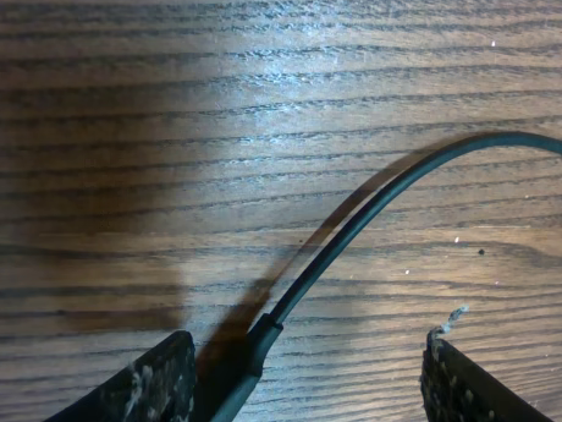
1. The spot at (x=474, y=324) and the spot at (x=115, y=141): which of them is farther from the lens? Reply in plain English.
The more distant is the spot at (x=474, y=324).
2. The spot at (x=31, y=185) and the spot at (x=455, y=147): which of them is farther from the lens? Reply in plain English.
The more distant is the spot at (x=455, y=147).
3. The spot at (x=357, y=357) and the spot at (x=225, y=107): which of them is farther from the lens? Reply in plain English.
The more distant is the spot at (x=357, y=357).
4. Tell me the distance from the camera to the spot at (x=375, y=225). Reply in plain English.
It's 11.4 cm away.
